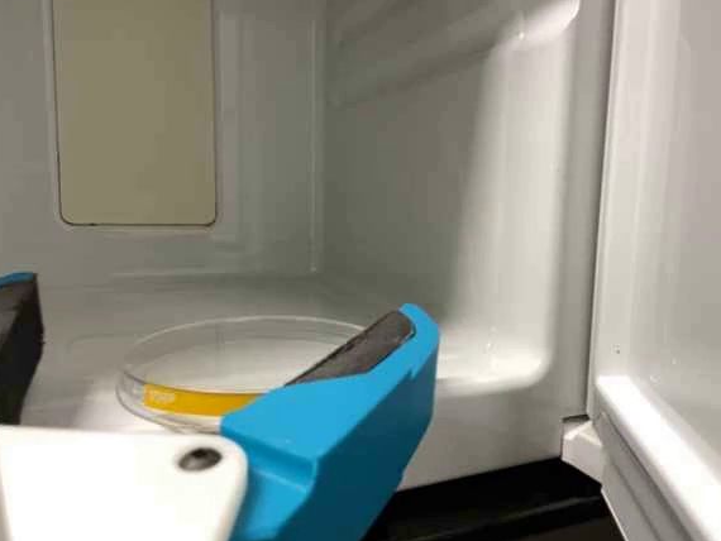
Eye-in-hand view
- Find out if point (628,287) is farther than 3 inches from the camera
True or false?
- True.
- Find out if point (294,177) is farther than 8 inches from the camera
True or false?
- True.
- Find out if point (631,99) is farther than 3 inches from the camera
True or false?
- True.
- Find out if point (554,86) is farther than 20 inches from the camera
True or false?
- False.
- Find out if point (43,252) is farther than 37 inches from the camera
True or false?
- False.
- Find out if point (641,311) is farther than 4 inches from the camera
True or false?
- True.
